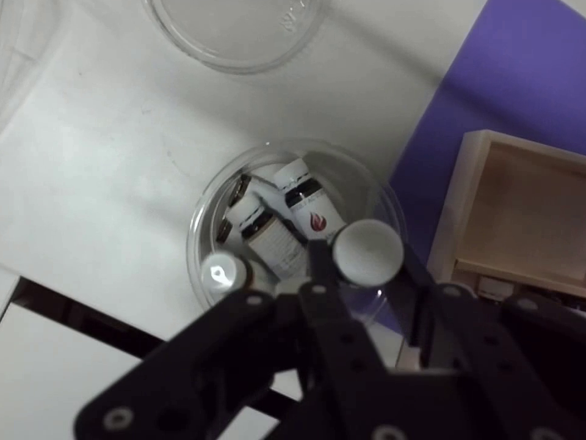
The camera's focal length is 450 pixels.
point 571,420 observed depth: 7.5 centimeters
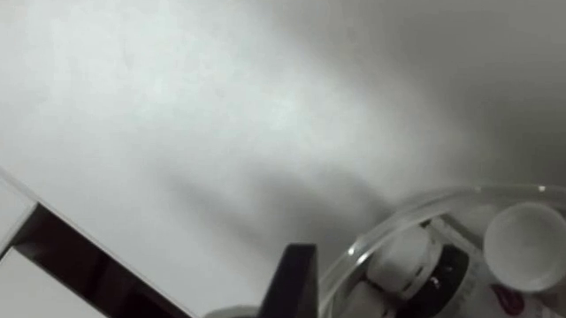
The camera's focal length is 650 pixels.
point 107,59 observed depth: 23.9 centimeters
